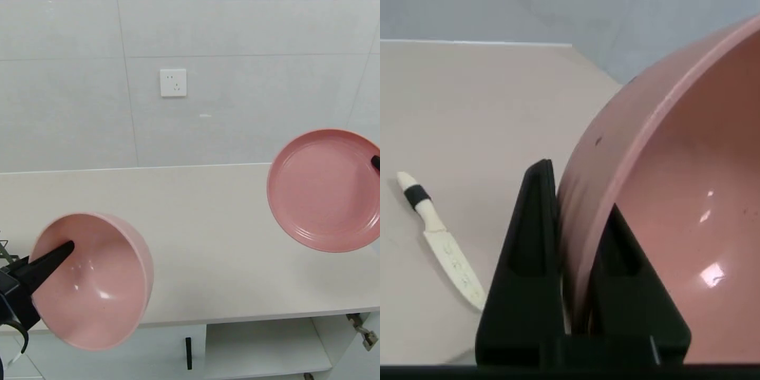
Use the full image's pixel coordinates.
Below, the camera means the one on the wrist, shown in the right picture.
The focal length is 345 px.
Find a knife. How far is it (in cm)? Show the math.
Pixel: (442, 245)
Edge pixels: (429, 247), (451, 234)
Size in pixels = sqrt((451 - 429)^2 + (247 - 234)^2) = 26 px
Actual size ≈ 2.8 cm
Distance from the camera = focal length * actual size / size in pixels = 345 * 2.8 / 26 = 37.2 cm
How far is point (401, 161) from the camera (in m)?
0.464
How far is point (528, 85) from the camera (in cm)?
73.8
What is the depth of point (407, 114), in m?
0.544
